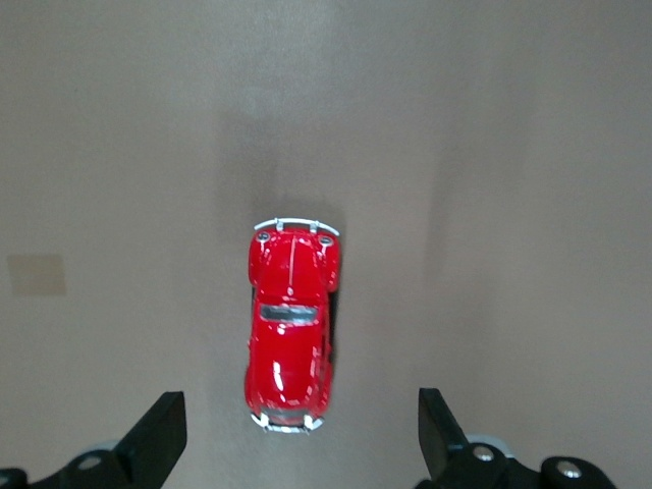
Operator: How wide does the toy at [289, 326] measure?
Robot: 1.5 inches
Operator: Sanity check: how long is the toy at [289, 326] really?
Robot: 4.4 inches
Operator: What's the distance to the toy at [289, 326] from the camera position?
Robot: 7.3 inches
